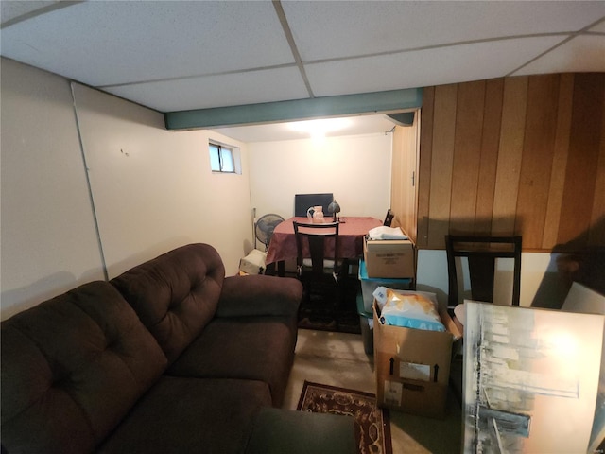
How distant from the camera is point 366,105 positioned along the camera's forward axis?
62.4 inches

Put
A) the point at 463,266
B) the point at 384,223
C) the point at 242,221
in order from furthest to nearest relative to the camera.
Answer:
1. the point at 242,221
2. the point at 384,223
3. the point at 463,266

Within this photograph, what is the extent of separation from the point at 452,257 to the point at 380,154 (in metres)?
2.13

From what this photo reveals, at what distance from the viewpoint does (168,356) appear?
1.25 metres

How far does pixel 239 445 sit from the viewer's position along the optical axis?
85 cm

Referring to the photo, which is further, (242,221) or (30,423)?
(242,221)

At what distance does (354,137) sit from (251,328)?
2920mm

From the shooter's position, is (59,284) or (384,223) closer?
(59,284)

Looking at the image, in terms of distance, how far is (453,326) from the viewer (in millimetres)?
1410

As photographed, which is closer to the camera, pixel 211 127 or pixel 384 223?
pixel 211 127

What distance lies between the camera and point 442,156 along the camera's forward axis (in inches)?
62.4

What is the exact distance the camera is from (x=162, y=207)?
1793 mm

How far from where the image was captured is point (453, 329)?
1.39 m

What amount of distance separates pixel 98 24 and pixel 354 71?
1116 millimetres

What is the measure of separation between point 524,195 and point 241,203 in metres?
3.04

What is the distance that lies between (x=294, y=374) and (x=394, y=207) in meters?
2.15

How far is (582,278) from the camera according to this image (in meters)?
1.50

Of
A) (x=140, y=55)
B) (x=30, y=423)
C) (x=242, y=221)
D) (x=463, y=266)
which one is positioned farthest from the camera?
(x=242, y=221)

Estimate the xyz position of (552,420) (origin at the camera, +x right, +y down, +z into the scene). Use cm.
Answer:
(110, 85, 99)

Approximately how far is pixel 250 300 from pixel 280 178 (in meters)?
2.37

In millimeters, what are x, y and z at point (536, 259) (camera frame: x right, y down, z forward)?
(1657, 231, 1597)

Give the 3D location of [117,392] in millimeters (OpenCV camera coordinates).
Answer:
(-766, 687, 934)

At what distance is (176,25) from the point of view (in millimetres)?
818
